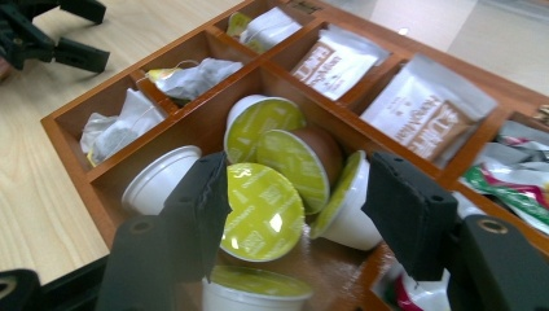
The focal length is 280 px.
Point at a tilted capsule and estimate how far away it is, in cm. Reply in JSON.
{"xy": [343, 209], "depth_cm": 12.5}
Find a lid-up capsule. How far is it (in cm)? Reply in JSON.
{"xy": [263, 211], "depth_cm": 14.1}
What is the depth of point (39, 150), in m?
0.230
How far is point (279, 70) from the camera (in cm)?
17.8
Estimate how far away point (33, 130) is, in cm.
24.3
